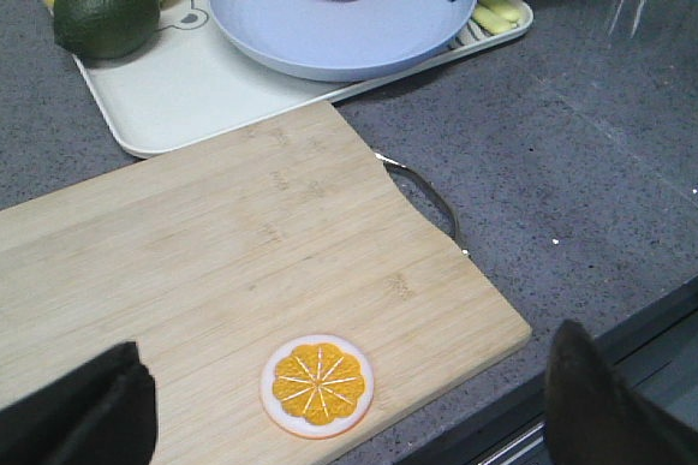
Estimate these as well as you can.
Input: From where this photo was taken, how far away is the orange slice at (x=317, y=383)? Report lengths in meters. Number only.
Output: 0.304
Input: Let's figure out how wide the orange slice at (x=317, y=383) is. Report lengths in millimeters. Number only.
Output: 58
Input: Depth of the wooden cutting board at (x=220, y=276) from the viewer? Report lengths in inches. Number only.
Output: 13.7
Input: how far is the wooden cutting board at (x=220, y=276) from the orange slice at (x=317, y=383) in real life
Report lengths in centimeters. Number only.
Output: 9.2
